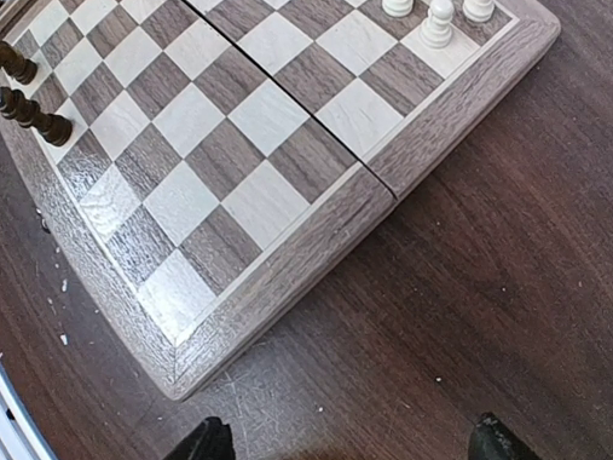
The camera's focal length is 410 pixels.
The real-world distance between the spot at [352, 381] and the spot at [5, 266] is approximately 9.4 in.
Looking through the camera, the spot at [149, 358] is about 7.2 in away.
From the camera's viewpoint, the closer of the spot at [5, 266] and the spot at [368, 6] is the spot at [368, 6].
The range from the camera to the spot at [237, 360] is 7.9 in.
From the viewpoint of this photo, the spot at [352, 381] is 7.5 in away.
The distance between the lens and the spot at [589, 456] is 6.5 in.
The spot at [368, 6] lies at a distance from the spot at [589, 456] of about 10.8 in.
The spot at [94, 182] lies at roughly 7.8 in from the camera.
